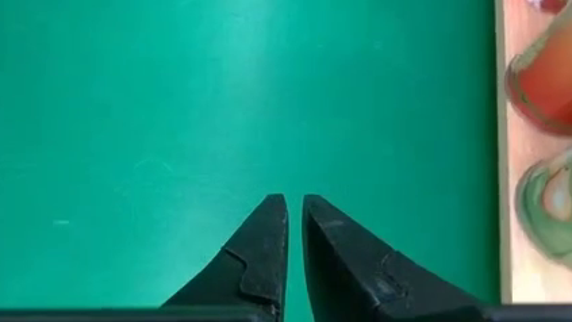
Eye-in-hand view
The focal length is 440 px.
Measured from the camera, the farther of the surface at (208, 290) and the mat at pixel (103, 106) is the mat at pixel (103, 106).
The z-distance from the camera to the surface at (73, 240) is 11.5 in.
The estimated depth of the surface at (549, 259) from the camera is 10.2 in.
The estimated depth of the surface at (103, 107) from the camera is 12.9 in.
The mat at pixel (103, 106) and the surface at (364, 15) sit about 8.8 in from each other.
Depth comparison of the surface at (162, 265) and the surface at (364, 15): the farther is the surface at (364, 15).
Along the camera's viewing axis, the surface at (153, 8) is 14.2 in out.
The actual distance between the surface at (208, 290) and the surface at (162, 265) is close to 9.6 in.
